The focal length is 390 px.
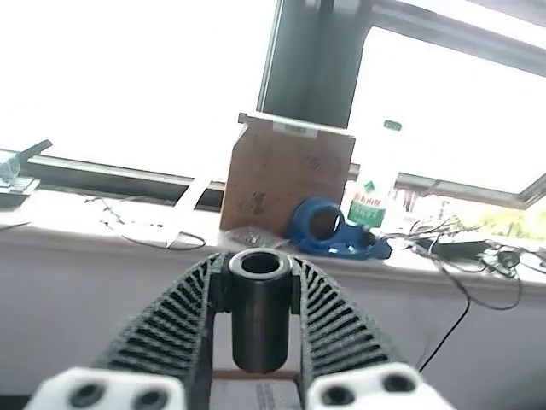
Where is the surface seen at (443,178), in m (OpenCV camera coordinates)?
(0.451, -0.056, 1.008)

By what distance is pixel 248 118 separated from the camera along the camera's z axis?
0.605 m

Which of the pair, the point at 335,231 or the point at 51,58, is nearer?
the point at 335,231

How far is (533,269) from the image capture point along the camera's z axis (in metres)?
0.719

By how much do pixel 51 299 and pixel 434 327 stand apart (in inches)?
24.02

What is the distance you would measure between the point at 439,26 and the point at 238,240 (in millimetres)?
635

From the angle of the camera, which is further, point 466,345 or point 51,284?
point 466,345

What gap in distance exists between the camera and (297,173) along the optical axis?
64.3 centimetres

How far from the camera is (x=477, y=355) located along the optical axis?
70.4 cm

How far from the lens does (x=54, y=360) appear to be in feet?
1.841

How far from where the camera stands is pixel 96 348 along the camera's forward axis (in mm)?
567

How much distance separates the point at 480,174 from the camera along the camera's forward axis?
3.329 feet

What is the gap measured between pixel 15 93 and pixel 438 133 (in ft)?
3.157

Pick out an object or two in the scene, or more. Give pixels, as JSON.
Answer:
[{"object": "dark sleeve", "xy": [258, 317]}]

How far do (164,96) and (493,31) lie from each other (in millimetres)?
725

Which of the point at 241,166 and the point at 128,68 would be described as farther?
the point at 128,68

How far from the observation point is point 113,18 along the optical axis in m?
0.784

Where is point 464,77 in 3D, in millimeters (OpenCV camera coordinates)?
(461, -289, 919)
